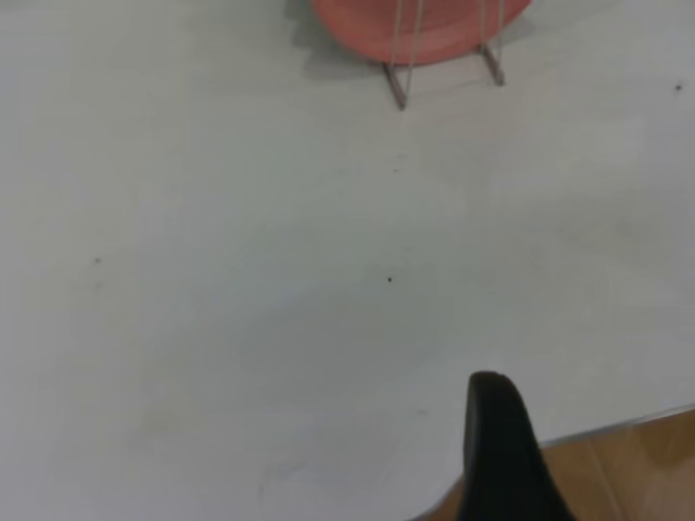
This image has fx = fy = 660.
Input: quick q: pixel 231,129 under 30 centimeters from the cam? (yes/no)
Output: No.
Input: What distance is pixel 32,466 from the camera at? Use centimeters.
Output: 42.1 centimeters.
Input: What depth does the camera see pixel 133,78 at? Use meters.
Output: 0.568 meters.
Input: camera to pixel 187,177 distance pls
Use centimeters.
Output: 51.7 centimeters.
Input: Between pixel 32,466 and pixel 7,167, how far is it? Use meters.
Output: 0.244 meters.
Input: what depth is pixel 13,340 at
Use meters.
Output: 0.461 meters.
